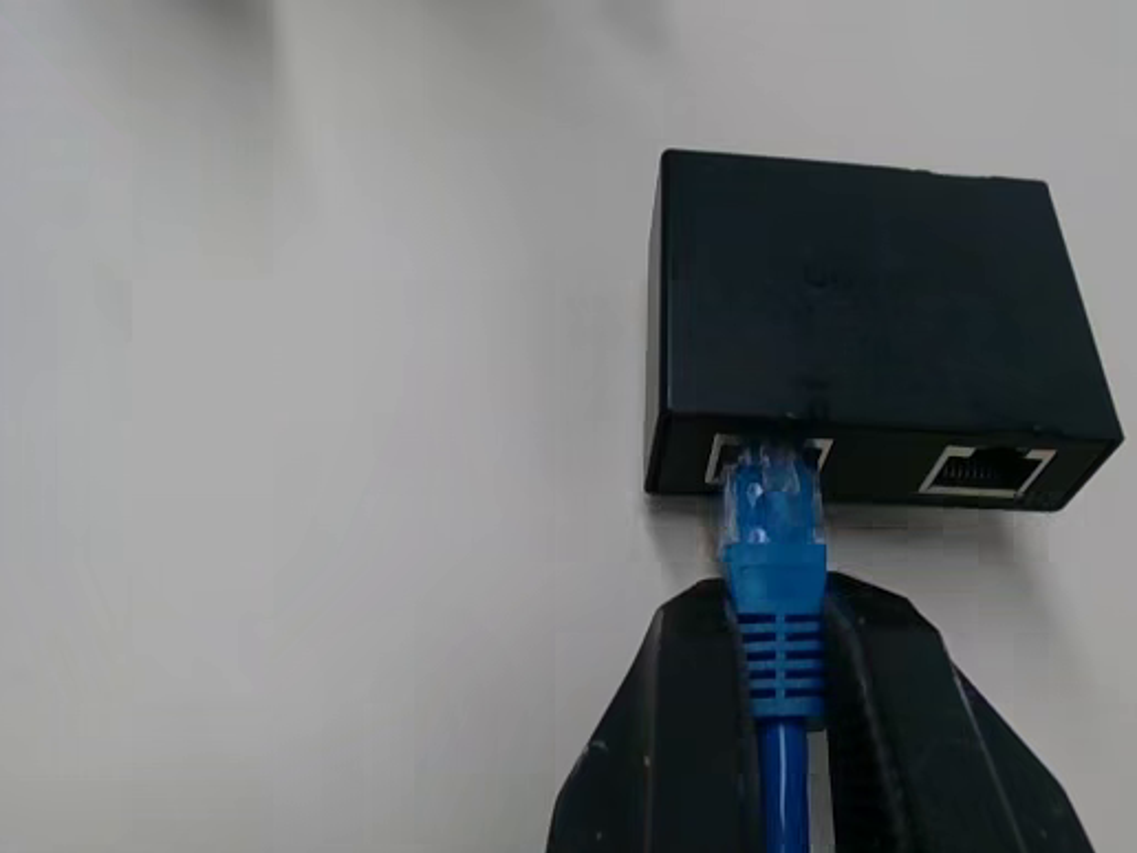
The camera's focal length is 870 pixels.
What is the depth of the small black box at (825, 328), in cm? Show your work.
True size ≈ 5.2 cm
Edge pixels: (652, 321), (1094, 341)
Size in the image = √((1094 − 652)² + (341 − 321)²) = 442 px
Distance from the camera = focal length × true size ÷ size in the image = 870 × 5.2 ÷ 442 = 10.2 cm
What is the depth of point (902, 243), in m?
0.107
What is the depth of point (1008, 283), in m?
0.106
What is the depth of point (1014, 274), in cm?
10.7
